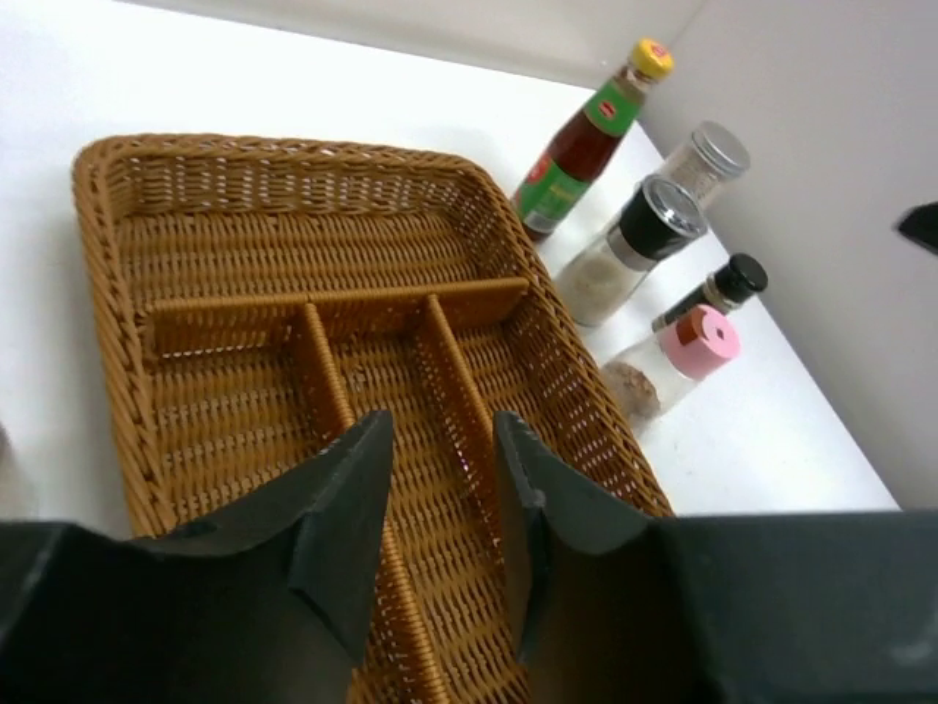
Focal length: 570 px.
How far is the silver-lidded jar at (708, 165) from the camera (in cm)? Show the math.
True span ≈ 5.1 cm
Edge pixels: (685, 143), (727, 183)
Span in pixels = √((727 - 685)² + (183 - 143)²) = 58 px
Depth = focal length · true span / span in pixels = 570 · 5.1 / 58 = 50.1 cm
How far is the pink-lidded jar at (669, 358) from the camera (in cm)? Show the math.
True span ≈ 5.1 cm
Edge pixels: (652, 334), (691, 390)
Span in pixels = √((691 - 652)² + (390 - 334)²) = 68 px
Depth = focal length · true span / span in pixels = 570 · 5.1 / 68 = 42.8 cm
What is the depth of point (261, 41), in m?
0.527
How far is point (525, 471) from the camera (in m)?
0.099
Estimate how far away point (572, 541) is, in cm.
6.2
